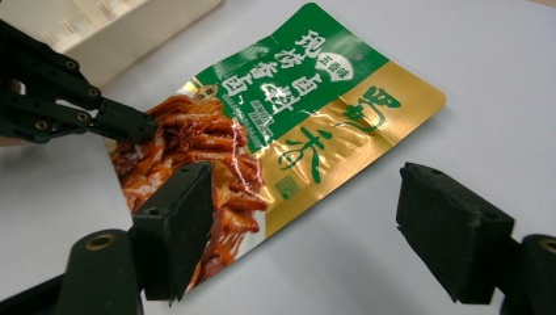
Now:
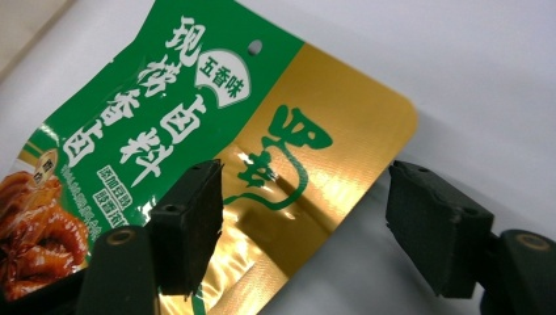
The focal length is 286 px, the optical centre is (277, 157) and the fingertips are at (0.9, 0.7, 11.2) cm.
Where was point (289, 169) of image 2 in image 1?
[373, 114]
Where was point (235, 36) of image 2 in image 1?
[345, 48]
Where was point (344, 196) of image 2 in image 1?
[402, 130]
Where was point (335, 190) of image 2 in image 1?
[398, 127]
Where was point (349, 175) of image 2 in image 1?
[408, 120]
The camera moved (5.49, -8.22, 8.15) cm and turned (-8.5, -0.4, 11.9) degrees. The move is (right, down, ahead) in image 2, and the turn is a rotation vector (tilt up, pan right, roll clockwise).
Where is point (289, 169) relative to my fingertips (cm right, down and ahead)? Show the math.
In image 1: (373, 114)
Lens distortion: small
With the camera's turn undone = (373, 114) rotated by (8.5, 0.4, -11.9) degrees = (363, 49)
Shift in y = 49 - 169 = -120 px
Pixels from centre = 49 - 157 = -108 px
Depth = (focal length * move down - pixels from centre * move ahead) / shift = (286 * (-8.22) - (-108) * 8.15) / (-120) = (-2350.92 - (-880.2)) / (-120) = -1470.72 / (-120) = 12.3 cm
Right of the camera = (x - centre x) * depth / focal length = (289 - 277) * 12.3 / 286 = 0.5 cm
Down from the camera = (y - centre y) * depth / focal length = (169 - 157) * 12.3 / 286 = 0.5 cm
From the fingertips = (right, down, depth) - fingertips = (0.5, 0.5, 12.3) - (0.9, 0.7, 11.2) = (-0.4, -0.2, 1.1) cm
Between the fingers? maybe
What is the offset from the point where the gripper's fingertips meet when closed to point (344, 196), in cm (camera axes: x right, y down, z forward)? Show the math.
In image 1: (402, 130)
Lens distortion: small
With the camera's turn undone = (402, 130) rotated by (8.5, 0.4, -11.9) degrees = (395, 60)
Shift in y = 60 - 196 = -136 px
Pixels from centre = 60 - 157 = -97 px
Depth = (focal length * move down - pixels from centre * move ahead) / shift = (286 * (-8.22) - (-97) * 8.15) / (-136) = (-2350.92 - (-790.55)) / (-136) = -1560.37 / (-136) = 11.5 cm
Right of the camera = (x - centre x) * depth / focal length = (344 - 277) * 11.5 / 286 = 2.7 cm
Down from the camera = (y - centre y) * depth / focal length = (196 - 157) * 11.5 / 286 = 1.6 cm
From the fingertips = (right, down, depth) - fingertips = (2.7, 1.6, 11.5) - (0.9, 0.7, 11.2) = (1.8, 0.9, 0.3) cm
Between the fingers? yes
